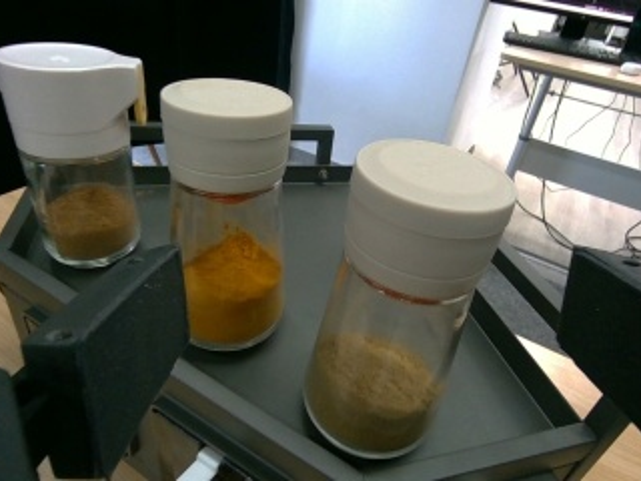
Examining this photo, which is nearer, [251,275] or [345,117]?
[251,275]

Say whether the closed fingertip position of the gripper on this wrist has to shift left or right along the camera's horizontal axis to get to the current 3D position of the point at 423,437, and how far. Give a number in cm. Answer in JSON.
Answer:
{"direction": "right", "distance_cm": 3.6}

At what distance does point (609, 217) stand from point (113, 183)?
7.530 ft

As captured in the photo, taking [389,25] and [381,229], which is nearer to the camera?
[381,229]

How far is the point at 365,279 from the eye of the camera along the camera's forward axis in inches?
6.09

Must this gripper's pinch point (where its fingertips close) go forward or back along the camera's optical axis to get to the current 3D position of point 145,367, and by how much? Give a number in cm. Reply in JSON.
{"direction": "back", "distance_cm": 3.1}

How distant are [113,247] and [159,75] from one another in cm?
140.3

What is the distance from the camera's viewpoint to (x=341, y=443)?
0.194 metres

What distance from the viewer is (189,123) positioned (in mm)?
174

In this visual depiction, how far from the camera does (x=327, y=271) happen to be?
31.9 cm

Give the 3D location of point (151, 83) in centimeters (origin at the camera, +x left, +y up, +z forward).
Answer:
(57.0, 53.2, 148.1)

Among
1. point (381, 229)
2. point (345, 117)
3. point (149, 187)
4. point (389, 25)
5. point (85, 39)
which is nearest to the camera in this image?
point (381, 229)

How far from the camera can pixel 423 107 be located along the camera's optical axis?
1.640m

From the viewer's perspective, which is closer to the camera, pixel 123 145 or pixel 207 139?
pixel 207 139

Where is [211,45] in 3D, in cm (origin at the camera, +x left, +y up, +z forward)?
(36.3, 65.2, 145.8)

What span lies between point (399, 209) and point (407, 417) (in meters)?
0.099

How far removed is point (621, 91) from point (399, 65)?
74.4 centimetres

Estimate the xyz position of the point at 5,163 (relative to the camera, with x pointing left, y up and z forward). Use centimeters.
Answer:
(87.0, 21.4, 122.0)

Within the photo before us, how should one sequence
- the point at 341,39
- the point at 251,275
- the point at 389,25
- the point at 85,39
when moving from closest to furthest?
1. the point at 251,275
2. the point at 85,39
3. the point at 389,25
4. the point at 341,39

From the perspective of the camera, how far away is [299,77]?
6.021ft

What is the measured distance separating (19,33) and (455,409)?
1.377 metres

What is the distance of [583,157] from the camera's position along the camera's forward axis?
5.143 feet

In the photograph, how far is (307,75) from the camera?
5.950 feet

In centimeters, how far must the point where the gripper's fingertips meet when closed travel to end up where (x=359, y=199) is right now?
3.6

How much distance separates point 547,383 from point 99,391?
237 millimetres

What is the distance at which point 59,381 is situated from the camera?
2.45 inches

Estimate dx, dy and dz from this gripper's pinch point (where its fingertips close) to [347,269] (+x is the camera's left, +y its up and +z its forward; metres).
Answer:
(0.002, -0.005, 0.052)
